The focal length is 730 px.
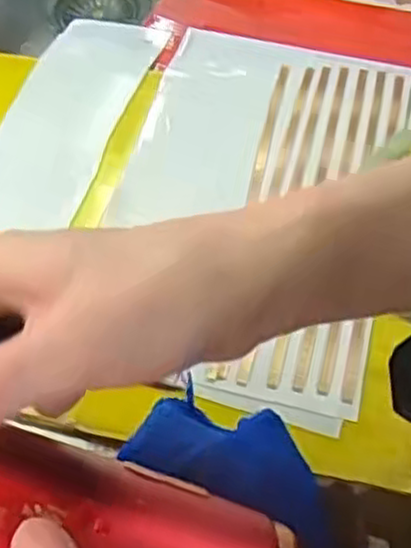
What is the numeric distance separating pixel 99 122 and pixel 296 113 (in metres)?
0.127

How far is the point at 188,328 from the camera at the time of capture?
8.16 inches

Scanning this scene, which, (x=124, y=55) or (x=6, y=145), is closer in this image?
(x=6, y=145)

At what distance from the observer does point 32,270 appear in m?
0.220

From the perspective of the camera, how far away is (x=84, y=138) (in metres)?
0.452

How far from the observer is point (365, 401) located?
0.361 meters

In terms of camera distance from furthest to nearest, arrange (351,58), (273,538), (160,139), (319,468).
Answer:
(351,58) → (160,139) → (319,468) → (273,538)

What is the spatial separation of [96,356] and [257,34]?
360 millimetres

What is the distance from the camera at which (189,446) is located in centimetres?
30.8

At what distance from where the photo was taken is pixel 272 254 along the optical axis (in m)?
0.217

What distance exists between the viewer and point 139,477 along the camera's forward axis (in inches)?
9.73

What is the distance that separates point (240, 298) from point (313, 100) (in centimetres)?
29.6

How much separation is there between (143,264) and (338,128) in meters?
0.290

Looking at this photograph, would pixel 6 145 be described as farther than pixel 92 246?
Yes

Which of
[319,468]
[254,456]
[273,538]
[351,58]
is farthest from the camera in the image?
[351,58]

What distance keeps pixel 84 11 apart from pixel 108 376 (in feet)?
1.865

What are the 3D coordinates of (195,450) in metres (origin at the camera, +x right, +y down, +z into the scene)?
(-0.004, 0.073, 0.308)

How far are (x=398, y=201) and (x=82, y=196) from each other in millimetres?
232

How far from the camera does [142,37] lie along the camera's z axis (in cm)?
50.0

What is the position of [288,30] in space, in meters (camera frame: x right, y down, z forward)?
(0.057, -0.169, 0.501)

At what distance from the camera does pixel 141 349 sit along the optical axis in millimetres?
205

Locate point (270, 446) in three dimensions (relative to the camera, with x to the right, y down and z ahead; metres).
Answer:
(0.027, 0.073, 0.315)

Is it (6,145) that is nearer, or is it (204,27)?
(6,145)
